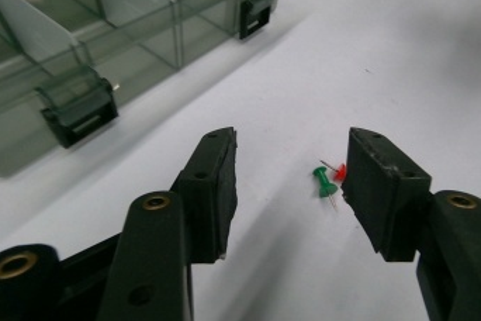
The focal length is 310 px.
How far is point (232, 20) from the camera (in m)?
0.184
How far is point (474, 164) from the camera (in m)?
0.174
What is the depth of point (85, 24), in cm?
17.9
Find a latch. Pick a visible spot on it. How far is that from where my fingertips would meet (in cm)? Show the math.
Where the fingertips would meet: at (300, 159), depth ~ 11.2 cm
Latch: at (76, 93), depth ~ 11.7 cm
Ahead = object depth - fingertip depth = 11.7 - 11.2 = 0.5 cm
Right of the fingertips ~ -8.6 cm
Down from the fingertips ~ -2.5 cm
Straight-line distance = sqrt(ahead**2 + right**2 + down**2) = sqrt(0.5**2 + (-8.6)**2 + (-2.5)**2) = 9.0 cm
